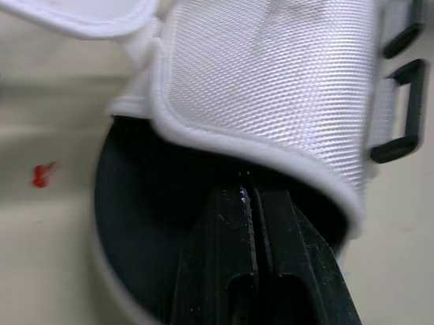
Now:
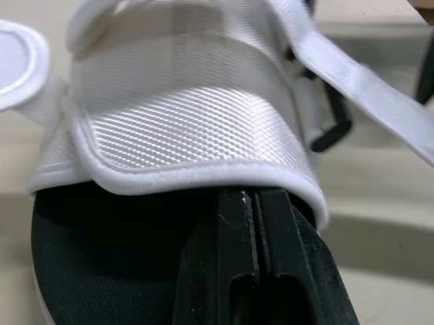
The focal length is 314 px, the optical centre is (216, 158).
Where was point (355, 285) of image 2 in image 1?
[396, 204]
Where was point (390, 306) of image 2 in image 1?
[426, 217]
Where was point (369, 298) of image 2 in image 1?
[408, 212]
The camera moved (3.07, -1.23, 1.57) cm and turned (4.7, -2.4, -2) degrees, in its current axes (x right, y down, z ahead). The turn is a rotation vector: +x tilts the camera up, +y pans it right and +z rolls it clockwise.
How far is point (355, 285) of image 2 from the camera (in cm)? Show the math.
In image 1: (396, 204)
Lens distortion: small
Corrected for the turn = (396, 204) rotated by (-4.7, 2.4, 2) degrees = (415, 239)
Disparity in x = 415 - 355 = 60 px
Pixels from centre = 415 - 216 = 199 px
Depth = (focal length * move right - pixels from centre * move ahead) / disparity = (314 * 3.07 - 199 * 1.57) / 60 = (963.98 - 312.43) / 60 = 651.55 / 60 = 10.9 cm
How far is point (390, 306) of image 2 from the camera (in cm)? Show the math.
In image 1: (426, 217)
Lens distortion: small
Corrected for the turn = (426, 217) rotated by (-4.7, 2.4, 2) degrees = (447, 254)
Disparity in x = 447 - 390 = 57 px
Pixels from centre = 447 - 216 = 231 px
Depth = (focal length * move right - pixels from centre * move ahead) / disparity = (314 * 3.07 - 231 * 1.57) / 57 = (963.98 - 362.67) / 57 = 601.31 / 57 = 10.5 cm
